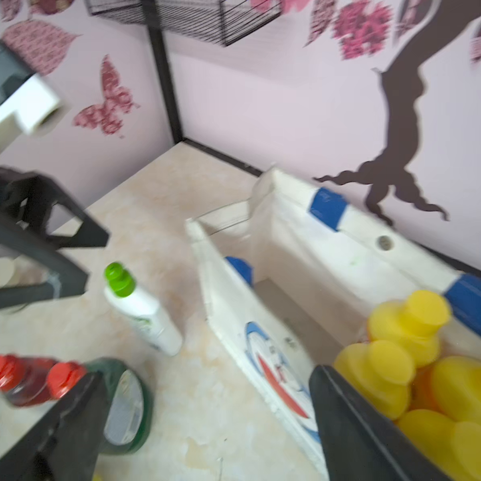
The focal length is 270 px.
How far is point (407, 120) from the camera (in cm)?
44.9
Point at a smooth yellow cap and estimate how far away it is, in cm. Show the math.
Pixel: (391, 361)
Edges: (380, 377), (400, 347)
Apparent size = sqrt((400 - 380)^2 + (377 - 347)^2) = 36 px
Actual size: about 2.6 cm
Depth = focal length * actual size / apparent size = 270 * 2.6 / 36 = 19.5 cm
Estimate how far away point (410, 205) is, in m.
0.524
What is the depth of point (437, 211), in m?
0.496
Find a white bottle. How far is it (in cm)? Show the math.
Pixel: (137, 304)
Edges: (130, 321), (155, 297)
Apparent size = sqrt((155 - 130)^2 + (321 - 297)^2) = 35 px
Actual size: about 4.6 cm
Depth = focal length * actual size / apparent size = 270 * 4.6 / 35 = 35.5 cm
